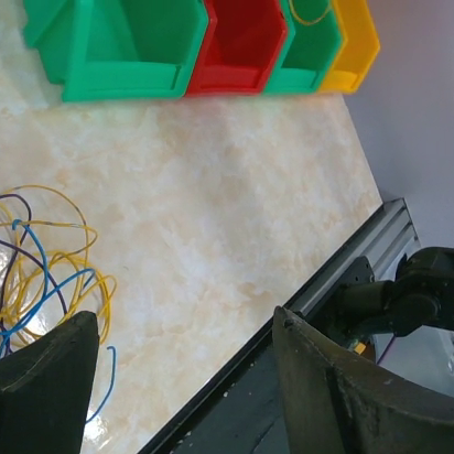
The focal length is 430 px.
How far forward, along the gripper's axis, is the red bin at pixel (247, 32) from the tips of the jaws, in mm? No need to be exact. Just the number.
386
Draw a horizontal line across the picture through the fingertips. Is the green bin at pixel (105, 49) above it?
yes
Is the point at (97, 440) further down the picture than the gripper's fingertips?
yes
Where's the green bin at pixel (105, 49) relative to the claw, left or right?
left
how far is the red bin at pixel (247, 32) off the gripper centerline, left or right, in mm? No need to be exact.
right: 64
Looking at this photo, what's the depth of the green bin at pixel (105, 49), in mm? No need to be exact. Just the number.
365
